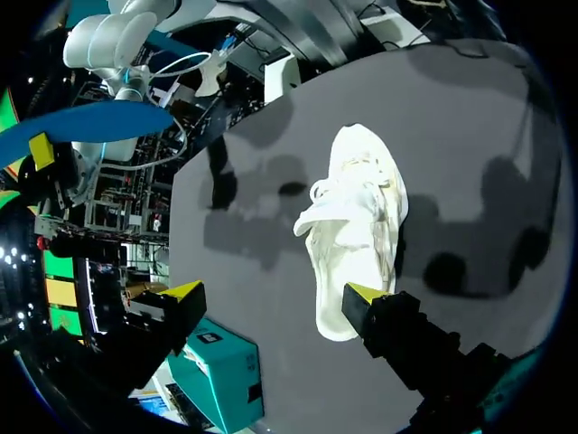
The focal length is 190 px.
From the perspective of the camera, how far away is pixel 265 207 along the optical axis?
40.9 centimetres

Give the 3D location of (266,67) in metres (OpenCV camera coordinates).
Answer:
(-0.092, -0.857, 0.854)

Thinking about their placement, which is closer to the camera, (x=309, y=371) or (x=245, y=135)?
(x=309, y=371)

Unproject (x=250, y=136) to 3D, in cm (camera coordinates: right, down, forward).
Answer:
(-8.6, -21.4, 47.4)

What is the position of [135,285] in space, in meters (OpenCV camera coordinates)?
(-2.637, 1.227, 2.491)

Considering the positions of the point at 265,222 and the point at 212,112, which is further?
the point at 212,112

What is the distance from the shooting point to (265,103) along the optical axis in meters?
0.785

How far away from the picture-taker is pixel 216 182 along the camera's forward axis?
0.558 meters

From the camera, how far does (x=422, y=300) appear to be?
19.6 cm

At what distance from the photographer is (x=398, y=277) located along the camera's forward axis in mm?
226

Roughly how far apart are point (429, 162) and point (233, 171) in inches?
18.03

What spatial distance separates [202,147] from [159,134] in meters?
0.652

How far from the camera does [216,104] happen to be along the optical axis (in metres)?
2.250

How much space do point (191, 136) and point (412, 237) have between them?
3028 mm

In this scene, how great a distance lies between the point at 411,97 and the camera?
0.223 metres

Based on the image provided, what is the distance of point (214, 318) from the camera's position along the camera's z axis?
50.4 centimetres

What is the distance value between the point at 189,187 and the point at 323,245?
67.0 cm

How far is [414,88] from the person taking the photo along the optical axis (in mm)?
216

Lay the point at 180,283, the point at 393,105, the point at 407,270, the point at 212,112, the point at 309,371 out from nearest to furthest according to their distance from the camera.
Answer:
the point at 407,270
the point at 393,105
the point at 309,371
the point at 180,283
the point at 212,112

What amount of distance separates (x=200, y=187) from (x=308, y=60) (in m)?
0.684

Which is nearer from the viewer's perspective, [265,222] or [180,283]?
[265,222]

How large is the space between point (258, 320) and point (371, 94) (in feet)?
1.713

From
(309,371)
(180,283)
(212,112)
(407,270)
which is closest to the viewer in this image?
(407,270)
